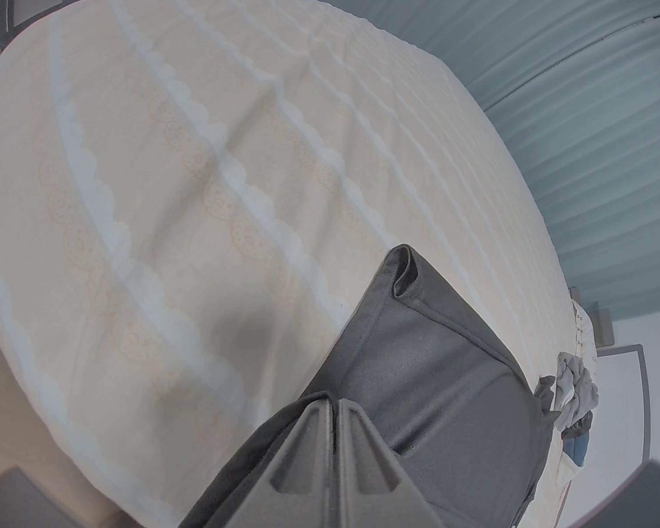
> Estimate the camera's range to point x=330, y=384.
115 millimetres
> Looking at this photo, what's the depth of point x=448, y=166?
303 millimetres
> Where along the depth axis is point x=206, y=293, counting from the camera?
105 millimetres
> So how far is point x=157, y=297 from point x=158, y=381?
39 millimetres
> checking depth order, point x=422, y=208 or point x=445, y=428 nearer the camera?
point x=445, y=428
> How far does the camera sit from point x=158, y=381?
81 millimetres
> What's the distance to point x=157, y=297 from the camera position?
92 millimetres
